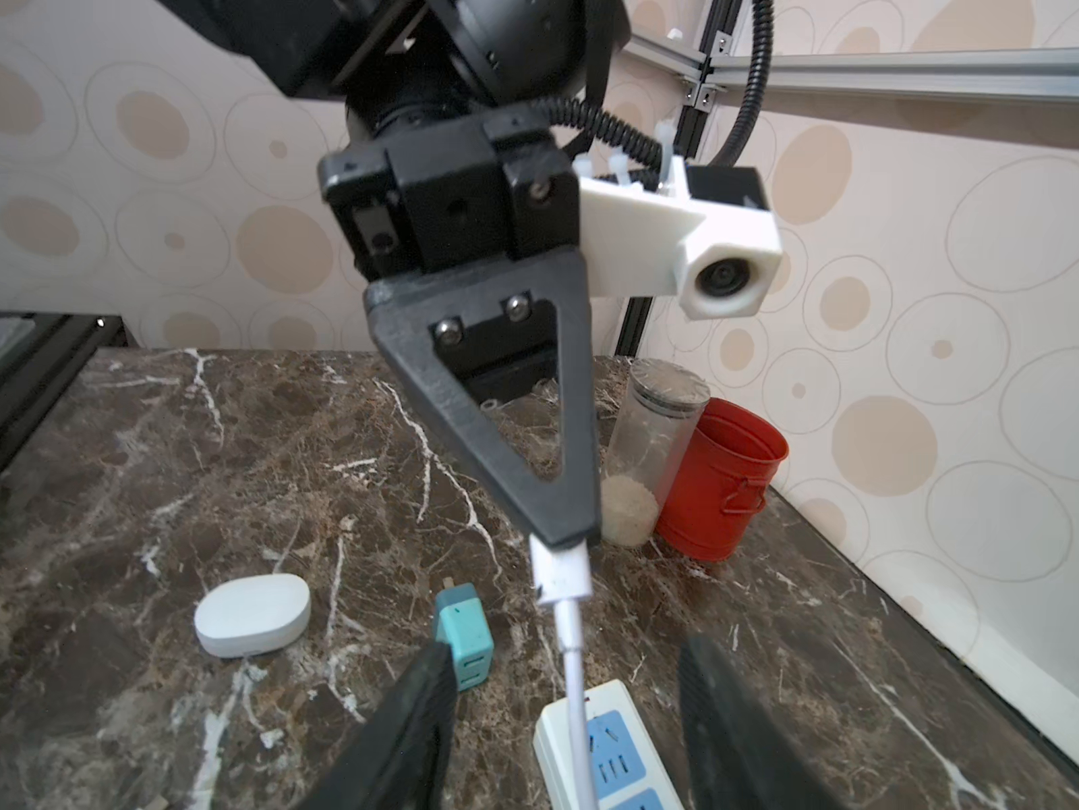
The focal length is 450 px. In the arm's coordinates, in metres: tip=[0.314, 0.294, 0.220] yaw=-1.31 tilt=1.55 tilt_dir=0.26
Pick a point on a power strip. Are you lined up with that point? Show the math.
Power strip: at (632, 783)
Going straight down, the gripper lands: below the image
Error right in the image ≈ 0.080 m
Error up in the image ≈ 0.066 m
Image right, in the arm's axes = (cos(yaw), sin(yaw)) = (cos(-1.31), sin(-1.31)) = (0.258, -0.966)
Image up, in the arm's axes = (-sin(yaw), cos(yaw)) = (0.966, 0.258)
Move = error right × image right + error up × image up = 0.080 × (0.258, -0.966) + 0.066 × (0.966, 0.258) = (0.084, -0.060) m
New position = tip + move = (0.314, 0.294) + (0.084, -0.060) = (0.398, 0.234) m
Length of the move = √(0.084² + (-0.060)²) = 0.103 m
Lined up (within 0.02 m)? 0.103 ≥ 0.02, so no
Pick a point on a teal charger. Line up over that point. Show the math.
Teal charger: at (462, 628)
Going straight down, the gripper lands: below the image
Error right in the image ≈ -0.026 m
Error up in the image ≈ 0.126 m
Image right, in the arm's axes = (cos(yaw), sin(yaw)) = (cos(-1.31), sin(-1.31)) = (0.258, -0.966)
Image up, in the arm's axes = (-sin(yaw), cos(yaw)) = (0.966, 0.258)
Move = error right × image right + error up × image up = -0.026 × (0.258, -0.966) + 0.126 × (0.966, 0.258) = (0.115, 0.058) m
New position = tip + move = (0.314, 0.294) + (0.115, 0.058) = (0.429, 0.352) m
Length of the move = √(0.115² + 0.058²) = 0.129 m
Lined up before moving (within 0.02 m)? 0.129 ≥ 0.02, so no
